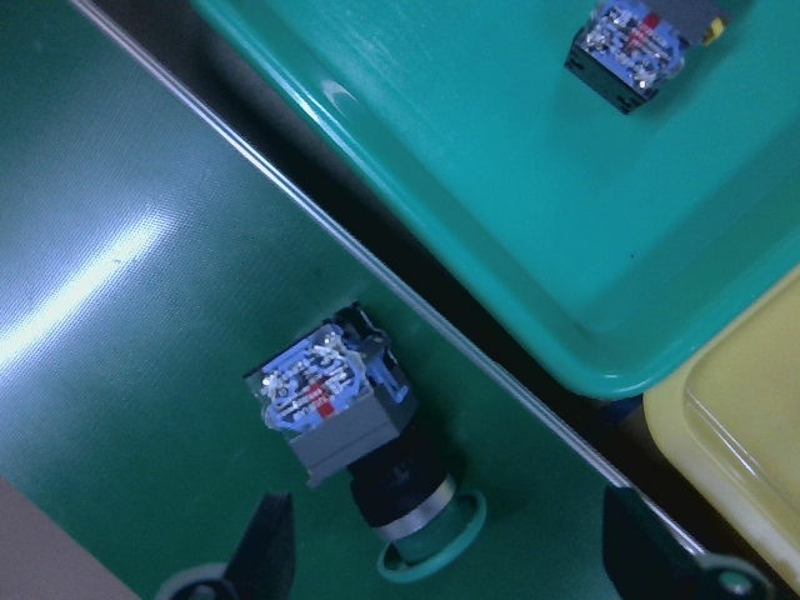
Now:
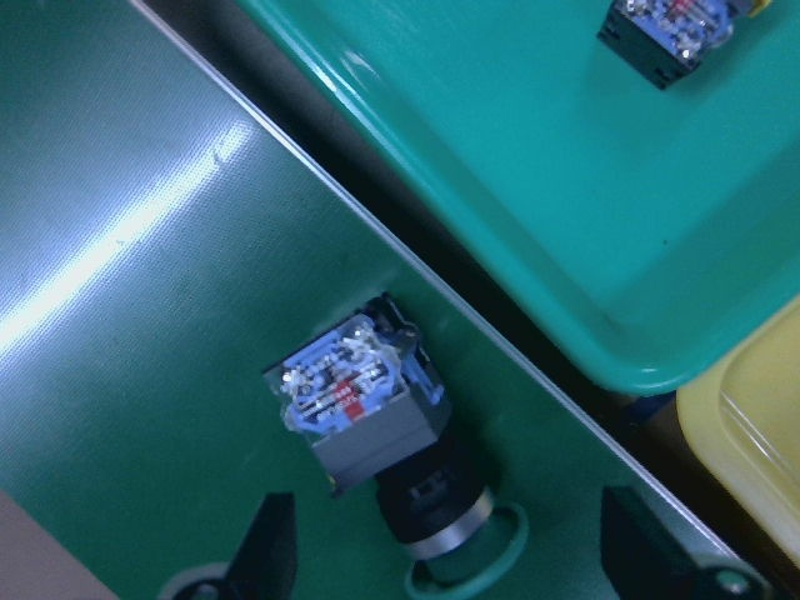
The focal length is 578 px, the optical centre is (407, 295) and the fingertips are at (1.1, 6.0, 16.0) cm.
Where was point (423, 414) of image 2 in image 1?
[386, 412]
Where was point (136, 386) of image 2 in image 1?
[135, 391]
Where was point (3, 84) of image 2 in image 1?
[5, 119]
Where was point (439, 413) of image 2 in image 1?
[401, 410]
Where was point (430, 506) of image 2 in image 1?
[396, 493]
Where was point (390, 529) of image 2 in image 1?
[362, 514]
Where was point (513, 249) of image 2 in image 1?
[484, 262]
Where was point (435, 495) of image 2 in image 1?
[400, 483]
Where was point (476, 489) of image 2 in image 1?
[438, 477]
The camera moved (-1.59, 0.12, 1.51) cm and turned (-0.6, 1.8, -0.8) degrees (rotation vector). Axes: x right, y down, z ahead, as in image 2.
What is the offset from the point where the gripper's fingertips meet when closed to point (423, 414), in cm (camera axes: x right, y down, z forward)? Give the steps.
In image 1: (386, 412)
Lens distortion: small
Corrected for the turn = (386, 412) rotated by (0.6, -1.8, 0.8) degrees = (366, 405)
Shift in x = 366 - 423 = -57 px
Pixels from centre = 366 - 407 = -41 px
Depth = (focal length × move right - pixels from centre × move ahead) / shift = (578 × (-1.59) - (-41) × 1.51) / (-57) = (-919.02 - (-61.91)) / (-57) = -857.11 / (-57) = 15.0 cm
Right of the camera = (x - centre x) × depth / focal length = (423 - 407) × 15.0 / 578 = 0.4 cm
Down from the camera = (y - centre y) × depth / focal length = (414 - 295) × 15.0 / 578 = 3.1 cm
Offset = (right, down, depth) - fingertips = (0.4, 3.1, 15.0) - (1.1, 6.0, 16.0) = (-0.7, -2.9, -1.0) cm
If I closed now, would that point be between the fingertips? no
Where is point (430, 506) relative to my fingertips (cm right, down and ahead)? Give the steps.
In image 1: (396, 493)
Lens distortion: small
Corrected for the turn = (396, 493) rotated by (0.6, -1.8, 0.8) degrees = (375, 486)
Shift in x = 375 - 430 = -55 px
Pixels from centre = 375 - 407 = -32 px
Depth = (focal length × move right - pixels from centre × move ahead) / shift = (578 × (-1.59) - (-32) × 1.51) / (-55) = (-919.02 - (-48.32)) / (-55) = -870.7 / (-55) = 15.8 cm
Right of the camera = (x - centre x) × depth / focal length = (430 - 407) × 15.8 / 578 = 0.6 cm
Down from the camera = (y - centre y) × depth / focal length = (506 - 295) × 15.8 / 578 = 5.8 cm
Offset = (right, down, depth) - fingertips = (0.6, 5.8, 15.8) - (1.1, 6.0, 16.0) = (-0.5, -0.2, -0.2) cm
If I closed now, would that point be between the fingertips? yes
